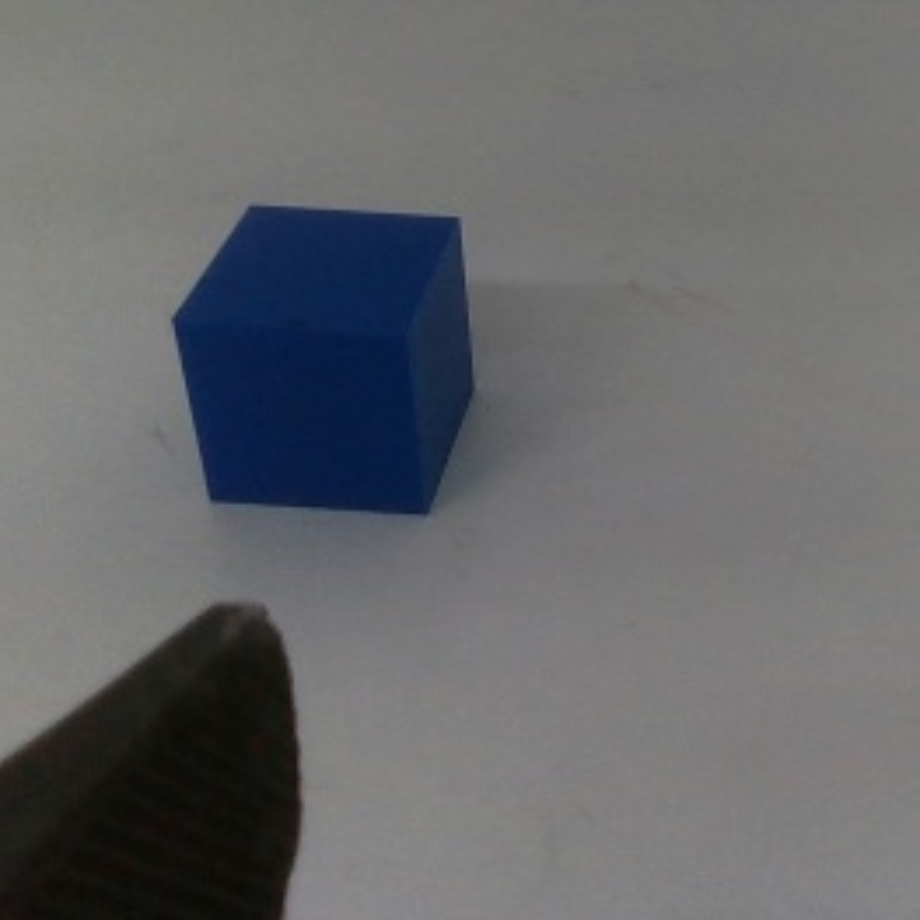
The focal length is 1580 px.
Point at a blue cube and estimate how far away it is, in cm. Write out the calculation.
Location: (327, 309)
Edge pixels: (315, 503), (334, 210)
Apparent span = sqrt((334 - 315)^2 + (503 - 210)^2) = 294 px
True span: about 6.9 cm
Distance from the camera = focal length * true span / apparent span = 1580 * 6.9 / 294 = 37.1 cm
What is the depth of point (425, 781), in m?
0.296
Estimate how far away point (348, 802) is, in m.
0.292
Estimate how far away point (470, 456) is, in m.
0.381
